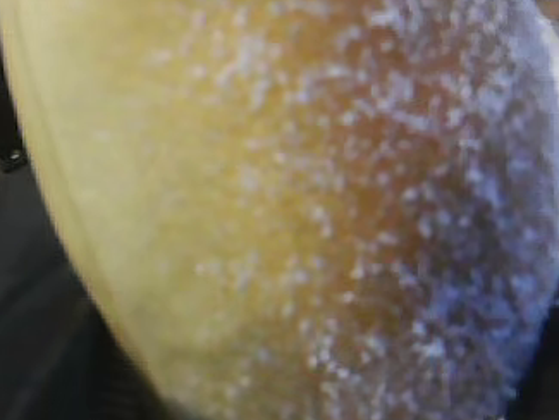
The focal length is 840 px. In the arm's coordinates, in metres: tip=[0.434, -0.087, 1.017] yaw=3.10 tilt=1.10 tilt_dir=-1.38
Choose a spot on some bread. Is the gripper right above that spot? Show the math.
Bread: at (284, 93)
Where the gripper would land: (311, 269)
Gap right in the image ~ 0.018 m (measured parallel to the ground, though from here the point appears left of the landing spot)
Gap up in the image ~ -0.004 m
Image right, in the arm's axes = (cos(yaw), sin(yaw)) = (cos(3.10), sin(3.10)) = (-0.999, 0.042)
Image up, in the arm's axes = (-sin(yaw), cos(yaw)) = (-0.042, -0.999)
Move = gap right * image right + gap up * image up = 0.018 * (-0.999, 0.042) + (-0.004) * (-0.042, -0.999) = (-0.018, 0.005) m
Goal = tip + move = (0.434, -0.087) + (-0.018, 0.005) = (0.416, -0.082) m
Distance to move = sqrt((-0.018)**2 + 0.005**2) = 0.019 m
Lined up (within 0.02 m)? 0.019 < 0.02, so yes
